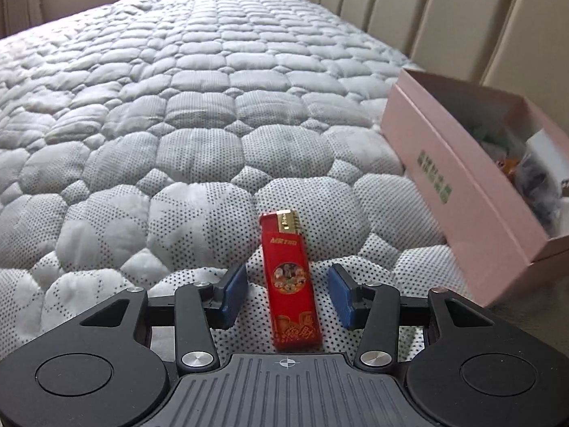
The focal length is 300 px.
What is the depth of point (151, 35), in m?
0.501
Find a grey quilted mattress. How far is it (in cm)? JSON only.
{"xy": [133, 134], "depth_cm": 24.5}
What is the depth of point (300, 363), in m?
0.061
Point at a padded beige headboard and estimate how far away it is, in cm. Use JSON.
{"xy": [506, 10], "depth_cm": 27.1}
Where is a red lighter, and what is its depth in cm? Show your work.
Position in the image: (290, 293)
Endpoints: (266, 282), (310, 276)
Size in pixels = √((310 - 266)² + (282 - 276)²) = 44 px
Real size ≈ 2.3 cm
Distance from the camera = focal length · real size / size in pixels = 300 · 2.3 / 44 = 15.7 cm
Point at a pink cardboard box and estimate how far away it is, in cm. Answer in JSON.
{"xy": [504, 253], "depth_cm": 14.3}
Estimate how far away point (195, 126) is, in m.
0.263
